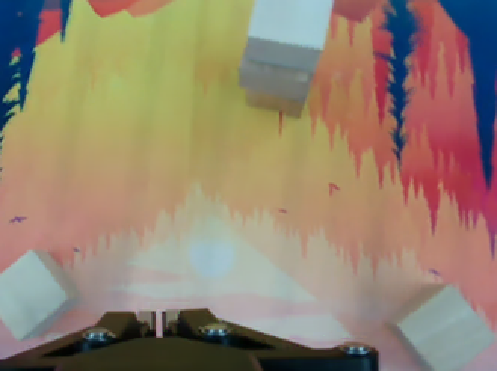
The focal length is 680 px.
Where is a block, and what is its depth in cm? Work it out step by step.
Position in the image: (29, 294)
Edges: (2, 319), (63, 270)
Size in pixels = sqrt((63 - 2)**2 + (319 - 270)**2) = 78 px
Physical size ~ 3.6 cm
Depth = focal length * physical size / size in pixels = 680 * 3.6 / 78 = 31.4 cm
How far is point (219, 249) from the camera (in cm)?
34.1
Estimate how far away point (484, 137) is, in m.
0.34
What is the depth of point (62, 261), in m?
0.35
